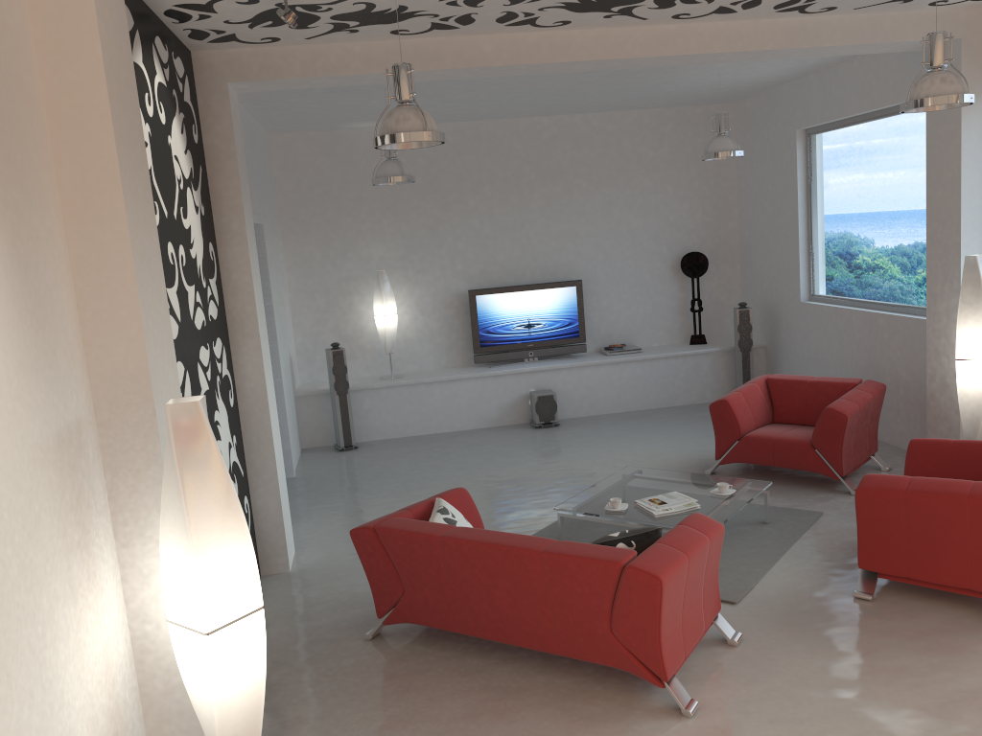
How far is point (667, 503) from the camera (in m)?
5.742
